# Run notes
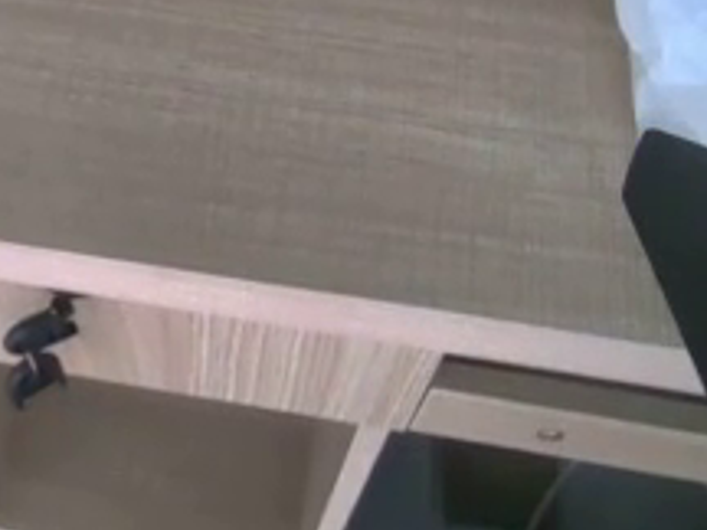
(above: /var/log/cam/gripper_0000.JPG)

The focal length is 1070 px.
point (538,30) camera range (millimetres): 434
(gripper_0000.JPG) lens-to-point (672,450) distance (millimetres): 496
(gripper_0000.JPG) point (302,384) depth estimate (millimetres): 473
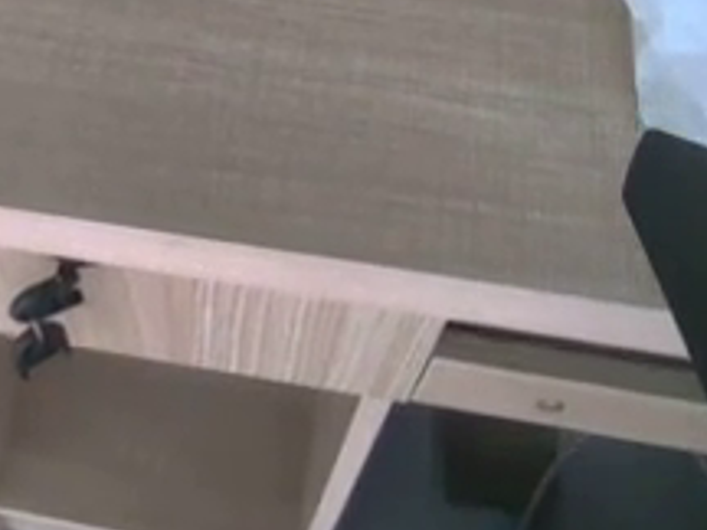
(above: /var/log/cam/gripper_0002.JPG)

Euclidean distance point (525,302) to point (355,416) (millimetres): 224
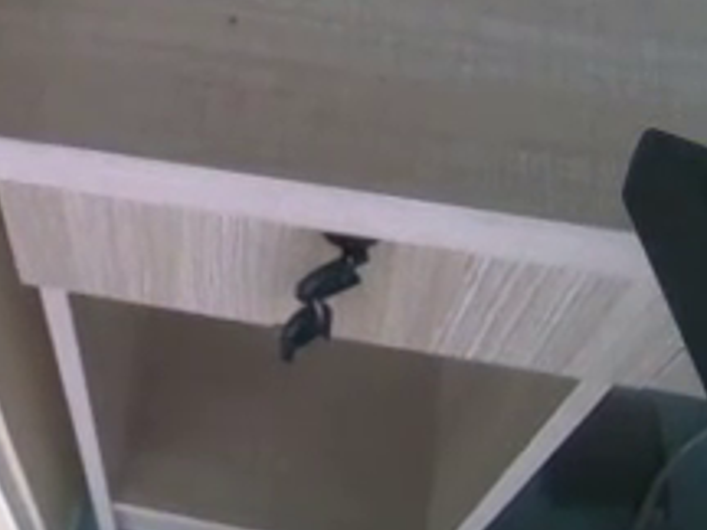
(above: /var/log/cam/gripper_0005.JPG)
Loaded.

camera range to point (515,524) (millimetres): 1100
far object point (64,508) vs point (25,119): point (64,508)
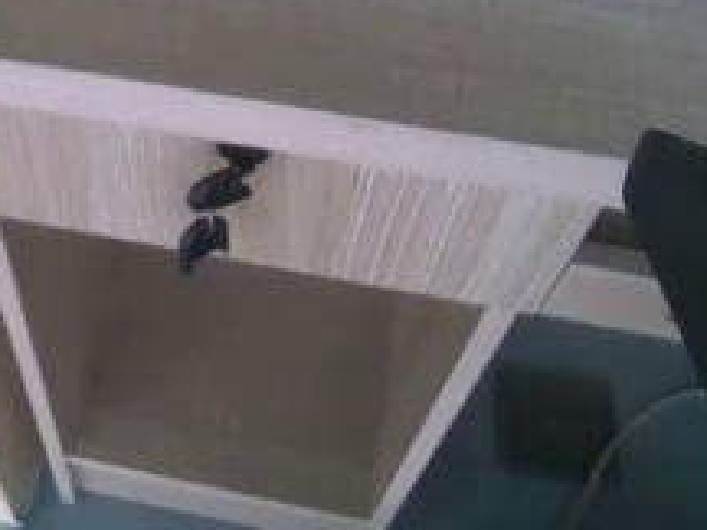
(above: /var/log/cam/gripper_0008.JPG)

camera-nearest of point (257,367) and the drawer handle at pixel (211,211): drawer handle at pixel (211,211)
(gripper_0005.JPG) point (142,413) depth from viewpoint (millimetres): 955
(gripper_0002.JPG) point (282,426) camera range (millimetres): 969
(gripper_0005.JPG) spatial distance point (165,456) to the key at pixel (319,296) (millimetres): 564
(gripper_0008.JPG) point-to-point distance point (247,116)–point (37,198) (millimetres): 149
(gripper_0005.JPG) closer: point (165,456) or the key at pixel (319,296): key at pixel (319,296)
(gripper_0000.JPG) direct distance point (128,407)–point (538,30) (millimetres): 632
